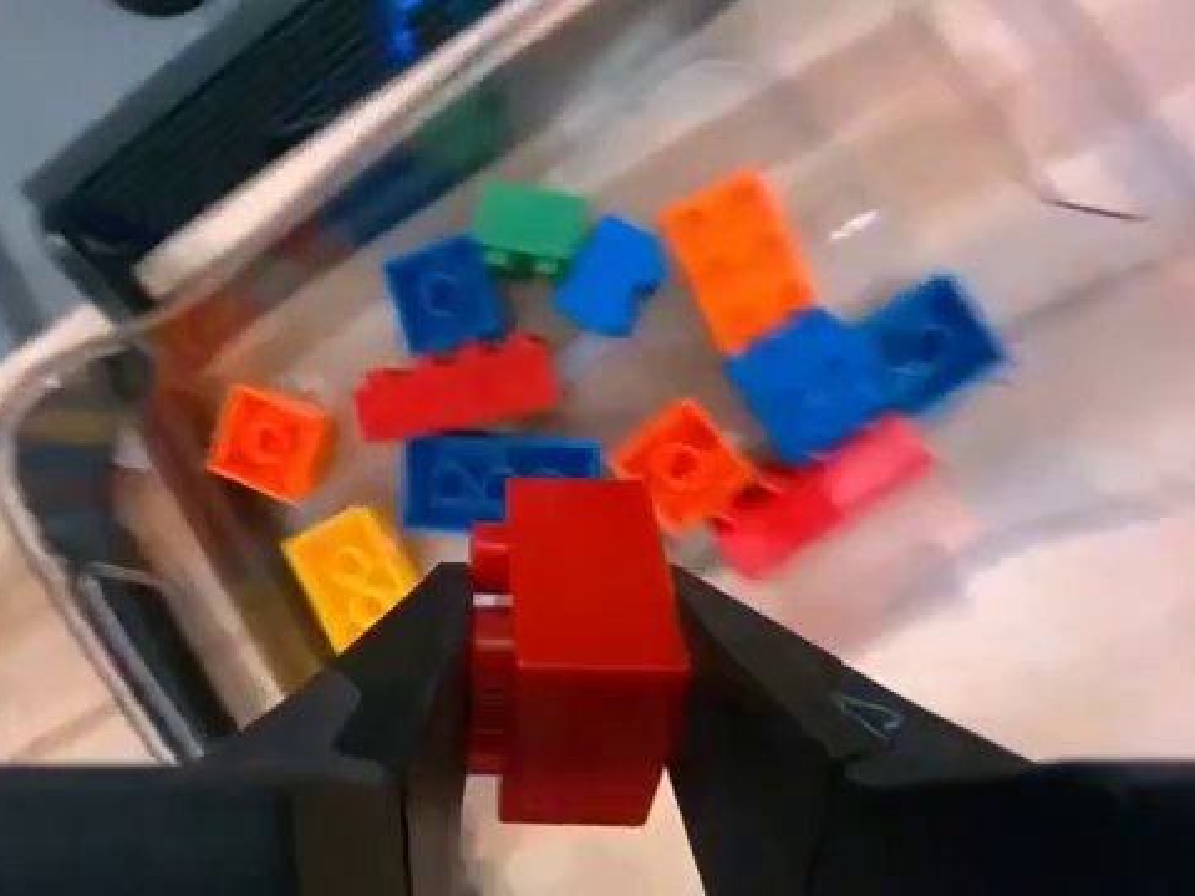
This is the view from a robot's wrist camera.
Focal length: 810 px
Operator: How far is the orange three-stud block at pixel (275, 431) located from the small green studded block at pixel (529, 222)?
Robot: 112 millimeters
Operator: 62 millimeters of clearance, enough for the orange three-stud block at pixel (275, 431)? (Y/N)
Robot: Y
